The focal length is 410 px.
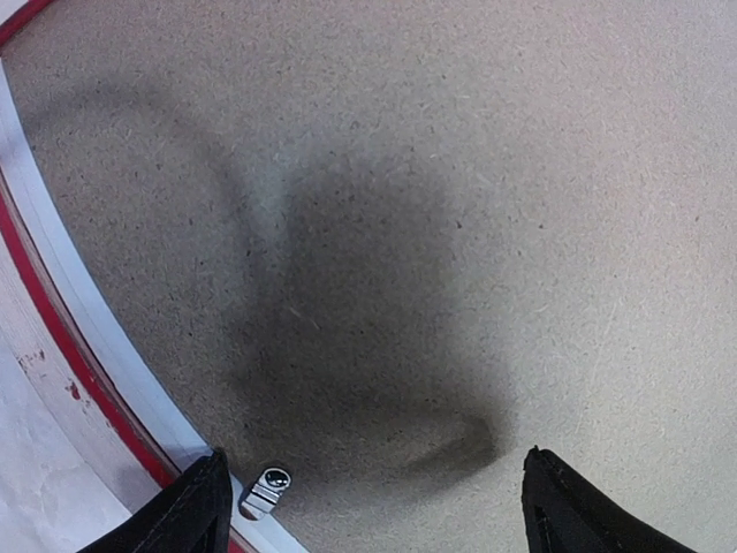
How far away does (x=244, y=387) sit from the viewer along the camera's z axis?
0.094 m

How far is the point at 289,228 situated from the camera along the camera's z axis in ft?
0.298

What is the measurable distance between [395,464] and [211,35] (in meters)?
0.120

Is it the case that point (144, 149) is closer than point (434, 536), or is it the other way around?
point (144, 149)

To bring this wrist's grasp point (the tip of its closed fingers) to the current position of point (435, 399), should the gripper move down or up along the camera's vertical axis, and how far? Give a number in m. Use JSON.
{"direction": "up", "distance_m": 0.019}

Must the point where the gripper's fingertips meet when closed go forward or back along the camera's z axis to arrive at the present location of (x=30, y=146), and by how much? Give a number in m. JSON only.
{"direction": "back", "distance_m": 0.017}

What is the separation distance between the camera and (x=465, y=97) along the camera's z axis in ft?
0.303

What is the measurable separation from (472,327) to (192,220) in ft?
0.238

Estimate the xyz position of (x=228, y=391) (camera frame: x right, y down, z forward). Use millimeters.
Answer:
(-35, 28, 94)

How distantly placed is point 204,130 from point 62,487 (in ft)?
0.413

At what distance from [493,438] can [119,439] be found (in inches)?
3.91

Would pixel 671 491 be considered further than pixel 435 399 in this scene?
Yes

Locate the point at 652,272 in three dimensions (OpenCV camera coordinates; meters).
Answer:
(0.087, -0.002, 0.105)

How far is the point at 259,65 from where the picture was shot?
8.5 cm

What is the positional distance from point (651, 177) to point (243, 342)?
0.410 feet

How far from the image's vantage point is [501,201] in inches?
3.80

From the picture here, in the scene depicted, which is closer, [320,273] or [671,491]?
[320,273]

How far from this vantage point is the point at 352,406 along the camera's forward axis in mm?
98

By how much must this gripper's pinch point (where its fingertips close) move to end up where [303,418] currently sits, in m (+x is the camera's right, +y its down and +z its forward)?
(-0.018, -0.015, 0.003)

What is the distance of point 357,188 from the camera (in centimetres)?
9.2

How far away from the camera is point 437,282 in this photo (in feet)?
0.319

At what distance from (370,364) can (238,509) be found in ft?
0.192

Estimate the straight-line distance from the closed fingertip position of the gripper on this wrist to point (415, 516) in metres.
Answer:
0.026

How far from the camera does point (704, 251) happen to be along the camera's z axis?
0.107m

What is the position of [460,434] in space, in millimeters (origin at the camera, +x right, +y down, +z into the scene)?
(25, 43, 103)
